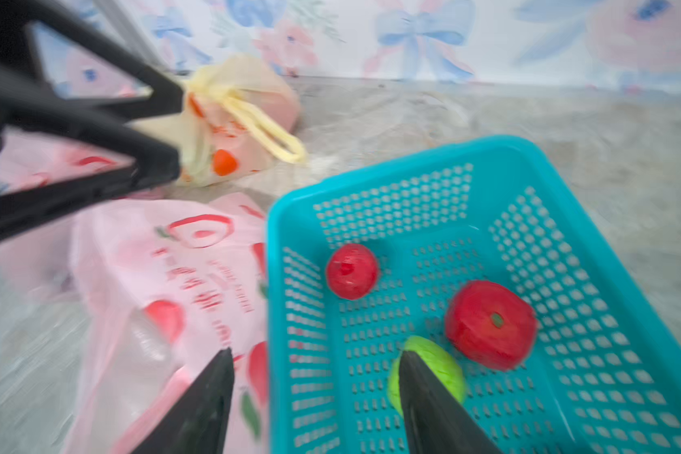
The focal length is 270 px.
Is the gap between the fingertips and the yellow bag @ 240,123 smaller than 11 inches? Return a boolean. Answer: False
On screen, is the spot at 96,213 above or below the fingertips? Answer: Above
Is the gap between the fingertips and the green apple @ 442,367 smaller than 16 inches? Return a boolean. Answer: True
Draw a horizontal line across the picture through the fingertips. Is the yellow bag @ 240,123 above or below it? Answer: Above
